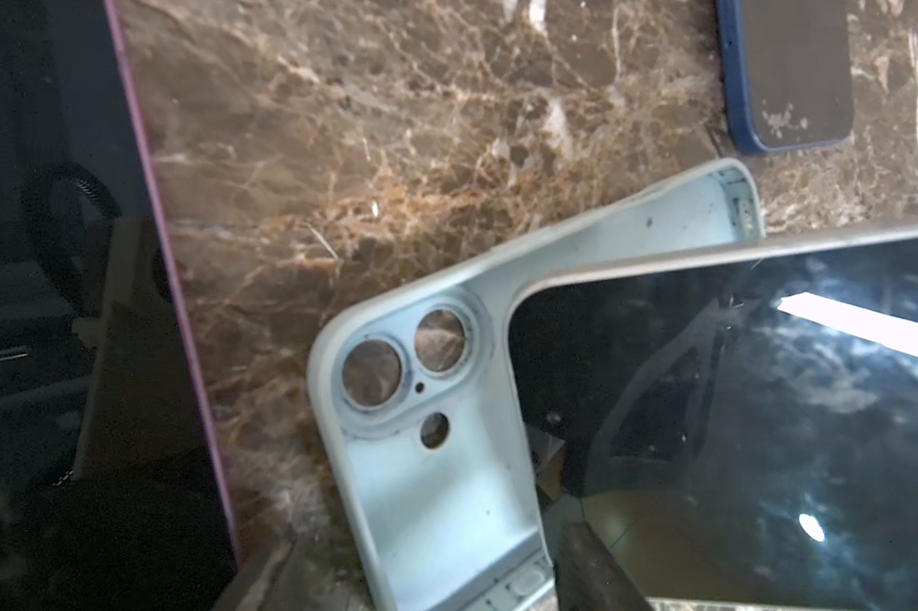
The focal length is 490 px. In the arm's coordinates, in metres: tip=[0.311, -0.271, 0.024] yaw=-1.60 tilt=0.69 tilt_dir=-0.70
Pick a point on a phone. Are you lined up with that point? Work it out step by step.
Phone: pixel (843, 418)
Spot straight below the gripper: (392, 528)
Offset right in the image ≈ 0.057 m
Offset up in the image ≈ 0.028 m
Image right, in the arm's axes = (cos(yaw), sin(yaw)) = (cos(-1.60), sin(-1.60)) = (-0.029, -1.000)
Image up, in the arm's axes = (-sin(yaw), cos(yaw)) = (1.000, -0.029)
Move = offset right · image right + offset up · image up = 0.057 · (-0.029, -1.000) + 0.028 · (1.000, -0.029) = (0.026, -0.058) m
Target = tip + move = (0.311, -0.271) + (0.026, -0.058) = (0.337, -0.329) m
Length of the move = √(0.026² + (-0.058)²) = 0.064 m
Lined up (within 0.02 m)? 0.064 ≥ 0.02, so no
